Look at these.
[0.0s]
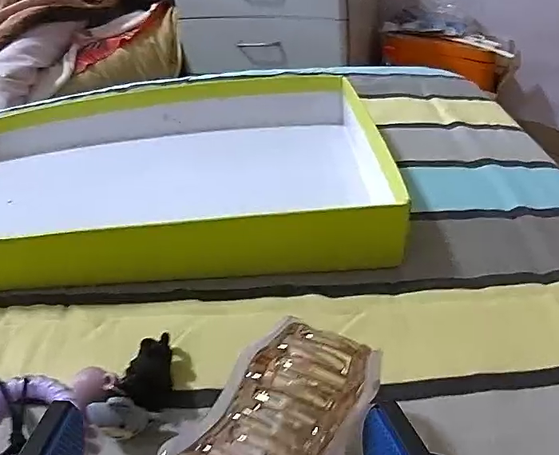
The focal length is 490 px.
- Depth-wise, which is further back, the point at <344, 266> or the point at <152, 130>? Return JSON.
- {"result": "point at <152, 130>"}
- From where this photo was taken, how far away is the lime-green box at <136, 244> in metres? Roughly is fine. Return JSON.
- {"result_m": 0.19}
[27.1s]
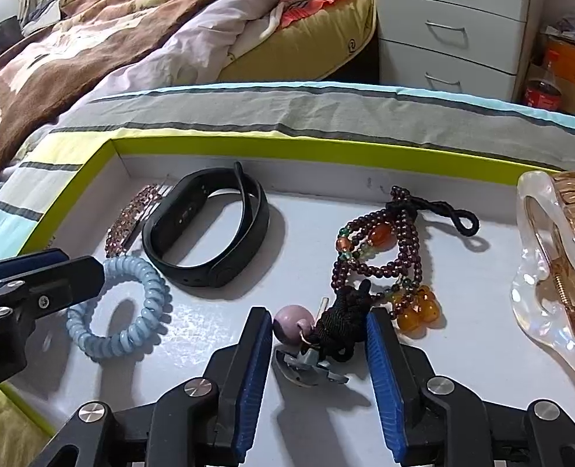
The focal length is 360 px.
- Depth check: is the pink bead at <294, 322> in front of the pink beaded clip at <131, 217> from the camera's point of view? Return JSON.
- {"result": true}
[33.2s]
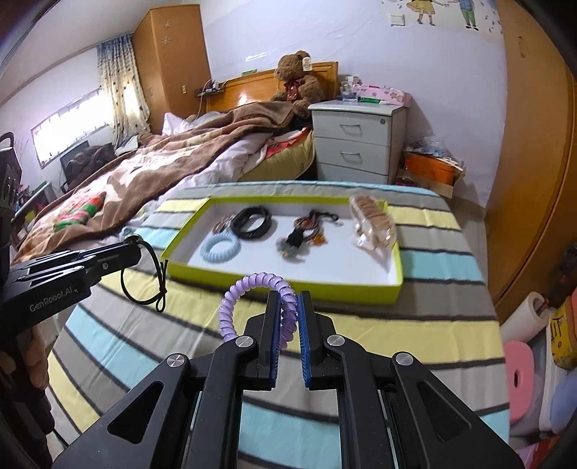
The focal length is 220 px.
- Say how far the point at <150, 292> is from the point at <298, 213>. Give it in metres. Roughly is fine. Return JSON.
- {"result_m": 0.24}
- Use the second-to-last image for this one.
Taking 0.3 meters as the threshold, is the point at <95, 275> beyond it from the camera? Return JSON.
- {"result": false}
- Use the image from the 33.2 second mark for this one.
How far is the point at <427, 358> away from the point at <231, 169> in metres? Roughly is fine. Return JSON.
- {"result_m": 0.76}
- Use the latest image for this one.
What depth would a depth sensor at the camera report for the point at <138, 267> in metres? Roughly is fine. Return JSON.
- {"result_m": 0.29}
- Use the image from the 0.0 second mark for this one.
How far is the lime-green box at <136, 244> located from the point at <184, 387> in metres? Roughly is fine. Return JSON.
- {"result_m": 0.06}
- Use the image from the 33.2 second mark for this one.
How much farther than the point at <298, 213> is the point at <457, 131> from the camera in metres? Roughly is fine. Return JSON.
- {"result_m": 0.53}
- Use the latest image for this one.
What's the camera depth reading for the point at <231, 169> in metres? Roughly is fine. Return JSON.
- {"result_m": 0.74}
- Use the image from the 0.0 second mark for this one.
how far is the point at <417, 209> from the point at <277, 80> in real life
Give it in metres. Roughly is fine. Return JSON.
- {"result_m": 0.13}
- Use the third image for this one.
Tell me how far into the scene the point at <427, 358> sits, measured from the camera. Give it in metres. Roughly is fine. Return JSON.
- {"result_m": 0.15}
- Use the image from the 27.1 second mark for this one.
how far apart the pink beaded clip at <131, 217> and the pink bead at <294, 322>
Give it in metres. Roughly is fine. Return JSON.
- {"result_m": 0.12}
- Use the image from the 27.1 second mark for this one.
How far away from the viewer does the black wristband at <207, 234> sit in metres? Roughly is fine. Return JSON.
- {"result_m": 0.17}
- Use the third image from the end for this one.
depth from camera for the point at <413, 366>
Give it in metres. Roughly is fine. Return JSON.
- {"result_m": 0.17}
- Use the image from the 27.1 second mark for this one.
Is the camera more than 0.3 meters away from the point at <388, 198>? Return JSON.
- {"result": false}
